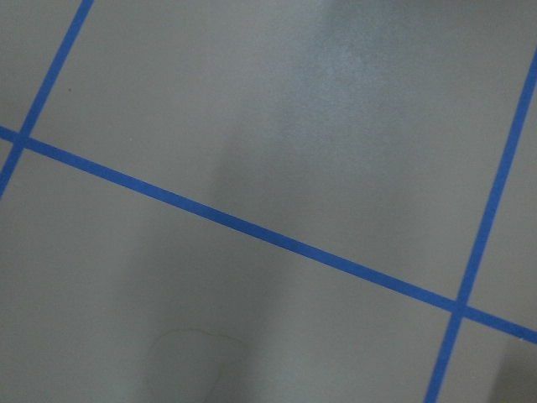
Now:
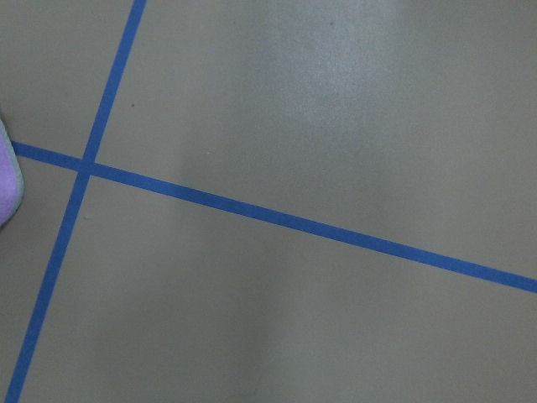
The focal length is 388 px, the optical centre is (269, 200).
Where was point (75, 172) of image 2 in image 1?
[11, 144]
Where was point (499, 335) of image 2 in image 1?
[379, 334]
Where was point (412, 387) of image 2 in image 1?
[292, 373]
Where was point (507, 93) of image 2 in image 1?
[414, 113]
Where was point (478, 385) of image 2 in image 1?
[353, 378]
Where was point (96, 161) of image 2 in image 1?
[31, 136]
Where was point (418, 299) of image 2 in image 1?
[307, 292]
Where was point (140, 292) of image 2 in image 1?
[55, 258]
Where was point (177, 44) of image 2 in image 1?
[118, 38]
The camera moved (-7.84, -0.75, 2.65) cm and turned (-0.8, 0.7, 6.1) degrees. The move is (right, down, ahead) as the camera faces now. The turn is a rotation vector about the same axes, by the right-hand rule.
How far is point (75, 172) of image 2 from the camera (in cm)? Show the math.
Match in image 1: (11, 144)
Lens distortion: small
Without the rotation = (11, 144) rotated by (0.8, -0.7, -6.1) degrees = (-1, 166)
Disparity in x = -1 - 75 = -76 px
Pixels from centre = -1 - 269 = -270 px
Depth = (focal length * move right - pixels from centre * move ahead) / disparity = (388 * (-7.84) - (-270) * 2.65) / (-76) = (-3041.92 - (-715.5)) / (-76) = -2326.42 / (-76) = 30.6 cm
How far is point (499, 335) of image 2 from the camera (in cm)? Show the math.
Match in image 1: (379, 334)
Lens distortion: small
Without the rotation = (379, 334) rotated by (0.8, -0.7, -6.1) degrees = (387, 315)
Disparity in x = 387 - 499 = -112 px
Pixels from centre = 387 - 269 = 118 px
Depth = (focal length * move right - pixels from centre * move ahead) / disparity = (388 * (-7.84) - 118 * 2.65) / (-112) = (-3041.92 - 312.7) / (-112) = -3354.62 / (-112) = 30.0 cm
